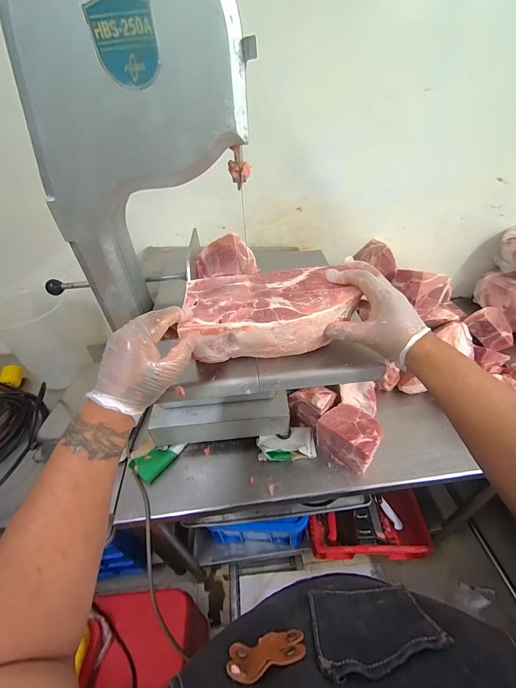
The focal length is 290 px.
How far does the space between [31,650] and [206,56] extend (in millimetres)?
571

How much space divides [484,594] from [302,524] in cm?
79.1

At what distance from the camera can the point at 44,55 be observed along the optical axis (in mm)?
305

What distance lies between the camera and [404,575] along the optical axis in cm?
124.1

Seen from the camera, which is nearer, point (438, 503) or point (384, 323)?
point (384, 323)

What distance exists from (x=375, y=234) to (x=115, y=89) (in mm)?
817

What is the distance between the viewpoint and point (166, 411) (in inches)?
27.96

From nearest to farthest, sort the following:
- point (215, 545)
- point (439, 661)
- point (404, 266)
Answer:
point (439, 661), point (404, 266), point (215, 545)

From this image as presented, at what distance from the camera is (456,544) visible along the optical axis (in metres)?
1.24

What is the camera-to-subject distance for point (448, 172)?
85.0 centimetres

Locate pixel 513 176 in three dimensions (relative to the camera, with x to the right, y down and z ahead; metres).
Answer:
(0.762, -0.500, 0.870)

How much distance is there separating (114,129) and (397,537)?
1.46 metres

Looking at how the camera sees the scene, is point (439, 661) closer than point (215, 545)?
Yes

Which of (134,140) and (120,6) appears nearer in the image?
(120,6)

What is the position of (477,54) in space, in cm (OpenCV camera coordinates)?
(50.5, -66.6, 67.3)

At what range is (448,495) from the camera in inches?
55.16

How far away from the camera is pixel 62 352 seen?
94.7 centimetres

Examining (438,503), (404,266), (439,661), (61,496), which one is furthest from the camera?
(438,503)

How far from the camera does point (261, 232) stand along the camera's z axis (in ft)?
2.97

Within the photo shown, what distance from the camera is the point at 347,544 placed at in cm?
110.8

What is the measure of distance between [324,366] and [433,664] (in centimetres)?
30.4

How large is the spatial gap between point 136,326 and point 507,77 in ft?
3.48

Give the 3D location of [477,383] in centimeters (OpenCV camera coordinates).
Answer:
(24.6, 4.5, 32.8)
